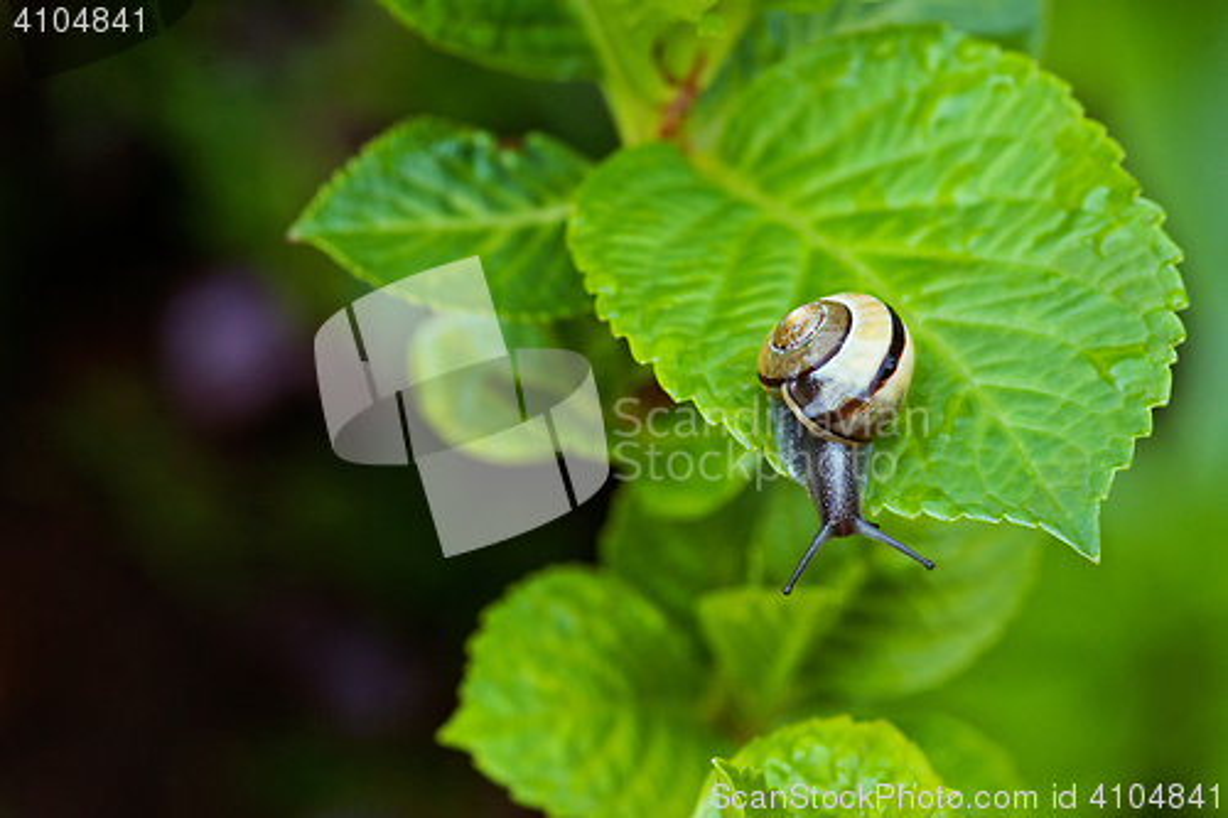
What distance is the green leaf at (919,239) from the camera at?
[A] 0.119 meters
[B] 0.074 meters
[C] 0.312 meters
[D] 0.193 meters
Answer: D
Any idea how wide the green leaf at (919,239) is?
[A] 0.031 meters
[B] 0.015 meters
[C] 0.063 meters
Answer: C
